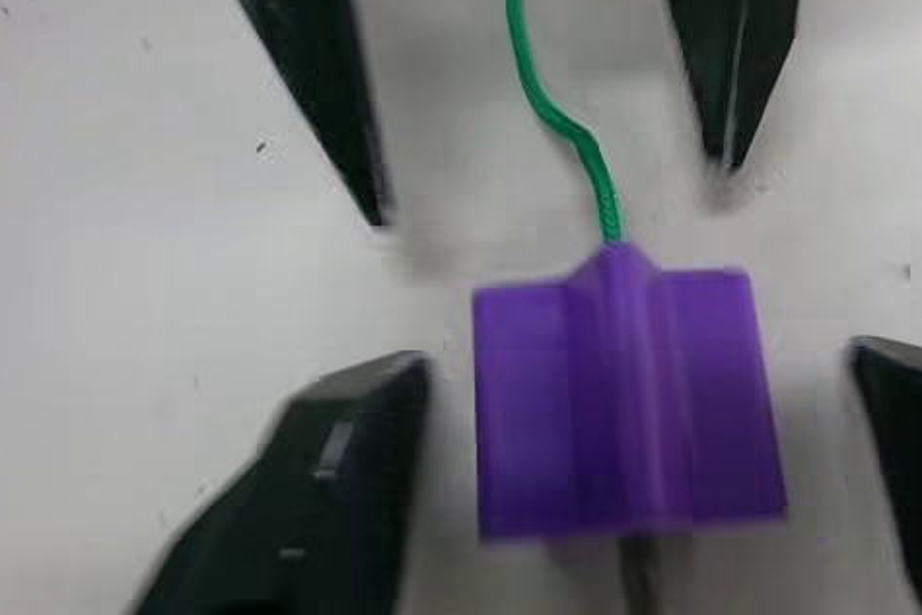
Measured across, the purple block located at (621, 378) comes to 0.04 metres.
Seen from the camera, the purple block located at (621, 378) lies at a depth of 0.08 metres.
